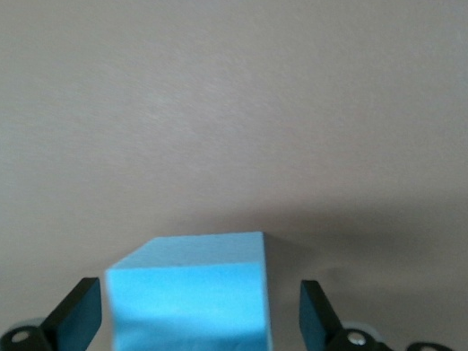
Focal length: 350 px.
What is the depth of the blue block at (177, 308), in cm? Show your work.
Physical size: about 5.8 cm
Endpoints: (112, 312), (267, 303)
Size in pixels = sqrt((267 - 112)^2 + (312 - 303)^2) = 155 px
Distance = focal length * physical size / size in pixels = 350 * 5.8 / 155 = 13.1 cm
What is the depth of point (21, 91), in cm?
19.7
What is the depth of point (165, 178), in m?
0.188
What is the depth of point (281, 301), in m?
0.181
